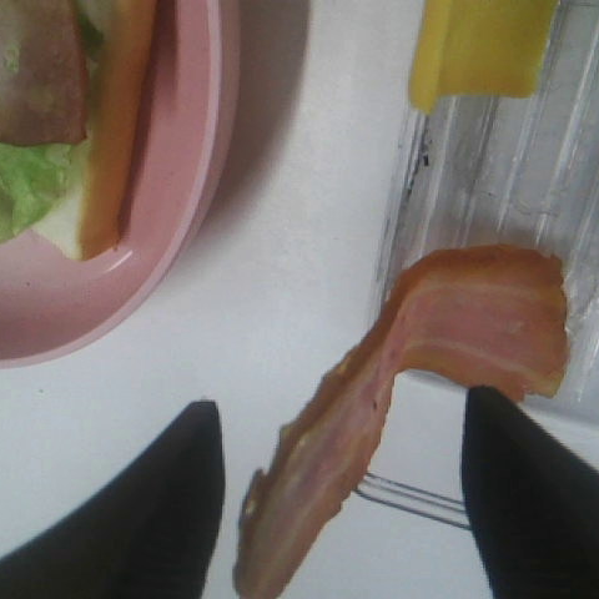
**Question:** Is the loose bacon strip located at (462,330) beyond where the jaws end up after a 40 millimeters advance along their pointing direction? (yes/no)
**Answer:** Yes.

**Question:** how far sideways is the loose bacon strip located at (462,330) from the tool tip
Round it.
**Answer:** The horizontal offset in the image from the tool tip to the loose bacon strip located at (462,330) is 0.04 meters to the right.

